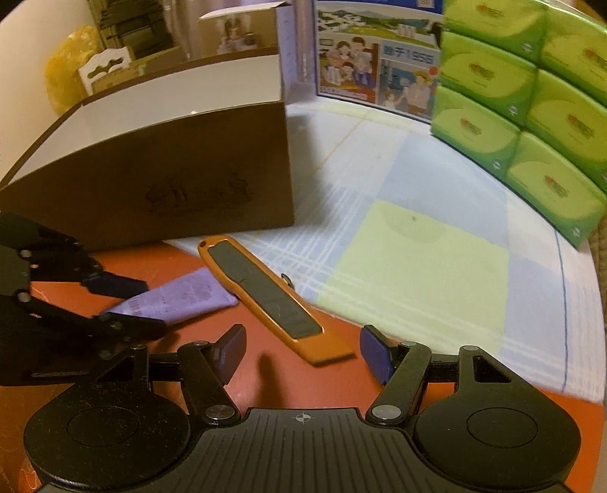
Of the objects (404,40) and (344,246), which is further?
(404,40)

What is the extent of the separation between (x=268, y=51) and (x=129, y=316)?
1.204 feet

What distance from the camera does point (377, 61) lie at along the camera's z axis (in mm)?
347

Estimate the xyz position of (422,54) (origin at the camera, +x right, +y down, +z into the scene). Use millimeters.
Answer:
(170, -299, 300)

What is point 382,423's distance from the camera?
54 millimetres

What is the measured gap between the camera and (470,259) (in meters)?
0.223

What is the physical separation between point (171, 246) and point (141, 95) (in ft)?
0.918

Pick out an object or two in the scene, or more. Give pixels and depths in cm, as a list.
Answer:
- brown box [170,182]: 20.1 cm
- checked cloth [417,247]: 23.5 cm

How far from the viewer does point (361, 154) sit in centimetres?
32.7

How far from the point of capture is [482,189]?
0.282 meters

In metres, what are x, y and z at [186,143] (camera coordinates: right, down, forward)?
(-0.083, -0.084, 0.176)

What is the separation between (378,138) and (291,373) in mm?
314

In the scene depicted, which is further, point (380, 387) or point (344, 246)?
point (344, 246)

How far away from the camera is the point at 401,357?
0.093 metres

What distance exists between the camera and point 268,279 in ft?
0.665

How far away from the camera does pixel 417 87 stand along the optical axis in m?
0.347

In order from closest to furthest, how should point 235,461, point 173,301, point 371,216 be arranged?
1. point 235,461
2. point 173,301
3. point 371,216

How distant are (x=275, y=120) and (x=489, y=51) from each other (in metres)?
0.268
